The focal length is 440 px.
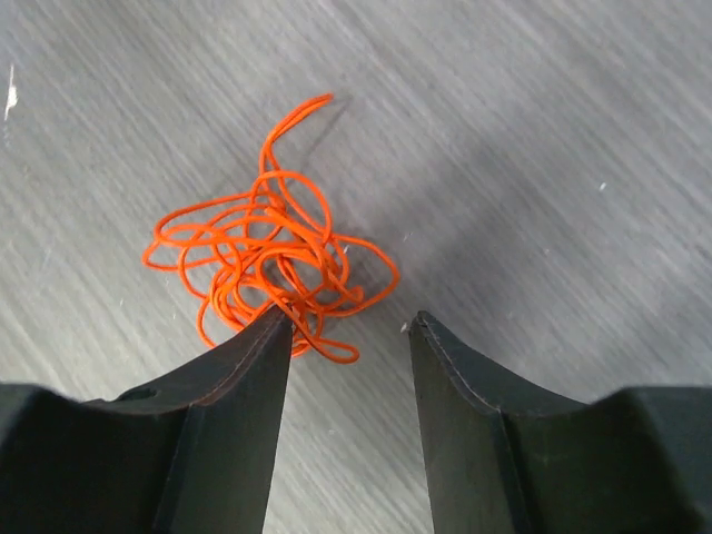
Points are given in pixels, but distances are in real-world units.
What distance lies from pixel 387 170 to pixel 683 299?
0.10 meters

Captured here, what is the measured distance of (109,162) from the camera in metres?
0.18

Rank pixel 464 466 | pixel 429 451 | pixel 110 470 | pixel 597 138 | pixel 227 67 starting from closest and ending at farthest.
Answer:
pixel 110 470 < pixel 464 466 < pixel 429 451 < pixel 597 138 < pixel 227 67

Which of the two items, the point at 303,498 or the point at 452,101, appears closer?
the point at 452,101

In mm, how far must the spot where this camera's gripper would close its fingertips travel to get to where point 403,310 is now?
19

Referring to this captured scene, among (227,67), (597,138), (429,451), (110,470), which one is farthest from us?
(227,67)

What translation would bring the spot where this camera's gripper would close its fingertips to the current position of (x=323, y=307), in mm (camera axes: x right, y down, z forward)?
(-10, -3, 8)

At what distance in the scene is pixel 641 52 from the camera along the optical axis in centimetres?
12.9

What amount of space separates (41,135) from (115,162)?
41 mm

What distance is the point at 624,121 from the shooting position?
0.13 m

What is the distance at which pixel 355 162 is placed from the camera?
6.04 inches

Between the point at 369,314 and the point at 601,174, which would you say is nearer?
the point at 601,174

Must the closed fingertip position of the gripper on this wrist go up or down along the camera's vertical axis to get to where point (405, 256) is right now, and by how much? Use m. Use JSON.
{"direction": "up", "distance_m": 0.021}

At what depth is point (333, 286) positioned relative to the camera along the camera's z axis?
15.4 centimetres

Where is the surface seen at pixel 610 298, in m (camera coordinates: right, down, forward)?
(0.079, 0.010, 0.136)

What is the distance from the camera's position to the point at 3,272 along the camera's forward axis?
19.9 cm

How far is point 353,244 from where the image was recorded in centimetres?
15.6

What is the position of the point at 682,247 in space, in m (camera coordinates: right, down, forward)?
(0.098, -0.006, 0.130)

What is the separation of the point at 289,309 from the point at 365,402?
0.04 metres

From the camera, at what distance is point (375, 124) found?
151mm

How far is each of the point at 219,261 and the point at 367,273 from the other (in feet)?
0.19

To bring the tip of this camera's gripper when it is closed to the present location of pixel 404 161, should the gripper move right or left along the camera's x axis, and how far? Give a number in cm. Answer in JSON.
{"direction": "right", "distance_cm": 1.9}

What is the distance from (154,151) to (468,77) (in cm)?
12.3

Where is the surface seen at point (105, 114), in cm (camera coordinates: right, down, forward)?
(-10.4, -6.3, 17.8)

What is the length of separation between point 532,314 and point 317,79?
0.11 m

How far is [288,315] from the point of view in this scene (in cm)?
14.7
